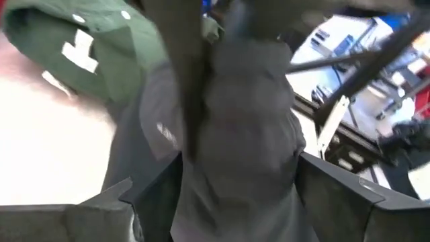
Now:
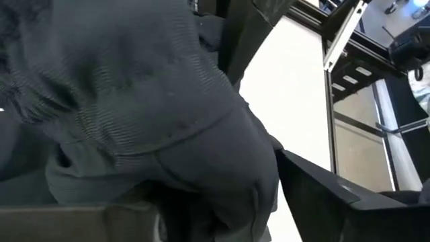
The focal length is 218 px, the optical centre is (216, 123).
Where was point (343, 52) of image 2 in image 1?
[334, 138]
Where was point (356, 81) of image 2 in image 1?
[350, 165]
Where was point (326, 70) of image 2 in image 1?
[320, 151]
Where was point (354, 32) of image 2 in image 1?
[342, 122]
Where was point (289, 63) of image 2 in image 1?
hidden
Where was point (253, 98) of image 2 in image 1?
hidden
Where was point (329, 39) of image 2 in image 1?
[321, 125]
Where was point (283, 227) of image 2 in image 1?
out of view
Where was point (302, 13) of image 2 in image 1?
[296, 103]
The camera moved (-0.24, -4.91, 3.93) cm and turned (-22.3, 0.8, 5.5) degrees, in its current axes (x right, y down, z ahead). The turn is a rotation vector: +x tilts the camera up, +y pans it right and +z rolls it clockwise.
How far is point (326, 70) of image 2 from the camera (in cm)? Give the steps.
Same point in image 1: (320, 151)
Lens distortion: small
Corrected for the turn = (320, 151) rotated by (22.3, -0.8, -5.5) degrees = (318, 54)
Shift in y = 54 − 70 = -16 px
Pixels from centre = 54 − 123 = -69 px
Depth = (focal length × move down − pixels from centre × move ahead) ÷ shift = (218 × (-4.91) − (-69) × 3.93) ÷ (-16) = (-1070.38 − (-271.17)) ÷ (-16) = -799.21 ÷ (-16) = 50.0 cm
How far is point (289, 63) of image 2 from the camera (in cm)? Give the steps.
Same point in image 1: hidden, so can't triangulate
Estimated depth ≈ 46.0 cm
